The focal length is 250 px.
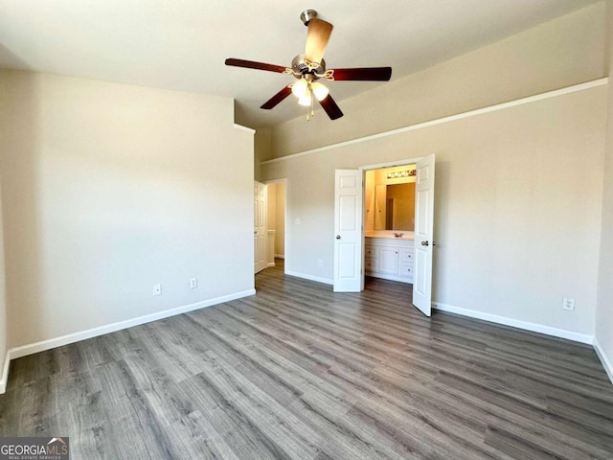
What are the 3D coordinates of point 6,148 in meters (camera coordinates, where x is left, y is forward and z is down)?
(2.92, 2.46, -0.80)

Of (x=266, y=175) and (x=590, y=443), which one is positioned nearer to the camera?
(x=590, y=443)

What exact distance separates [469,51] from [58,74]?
4846 millimetres

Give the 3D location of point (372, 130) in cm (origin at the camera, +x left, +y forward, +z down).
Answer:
(-116, 447, -175)

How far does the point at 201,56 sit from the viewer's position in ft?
9.30

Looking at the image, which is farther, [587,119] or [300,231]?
[300,231]

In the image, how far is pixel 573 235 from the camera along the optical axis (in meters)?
2.72

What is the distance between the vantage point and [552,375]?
2.17 metres

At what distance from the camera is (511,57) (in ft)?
10.1

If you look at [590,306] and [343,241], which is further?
[343,241]

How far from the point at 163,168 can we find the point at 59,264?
1540 mm

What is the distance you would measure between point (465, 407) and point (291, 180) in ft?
15.5

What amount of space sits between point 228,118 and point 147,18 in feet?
5.57

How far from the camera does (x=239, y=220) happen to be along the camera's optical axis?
13.6 ft

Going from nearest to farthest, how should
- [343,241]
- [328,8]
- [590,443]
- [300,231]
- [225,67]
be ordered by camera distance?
[590,443]
[328,8]
[225,67]
[343,241]
[300,231]

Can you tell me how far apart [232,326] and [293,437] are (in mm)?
1778

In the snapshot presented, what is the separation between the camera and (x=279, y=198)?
24.7ft

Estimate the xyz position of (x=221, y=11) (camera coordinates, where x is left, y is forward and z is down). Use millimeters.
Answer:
(758, 2264, -1950)

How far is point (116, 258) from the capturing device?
3.06 meters

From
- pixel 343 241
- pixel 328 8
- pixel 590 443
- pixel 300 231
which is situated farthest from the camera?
pixel 300 231

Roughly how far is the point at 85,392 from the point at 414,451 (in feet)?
7.90

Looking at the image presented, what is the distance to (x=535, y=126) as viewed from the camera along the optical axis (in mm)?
2873

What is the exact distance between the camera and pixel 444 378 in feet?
7.01
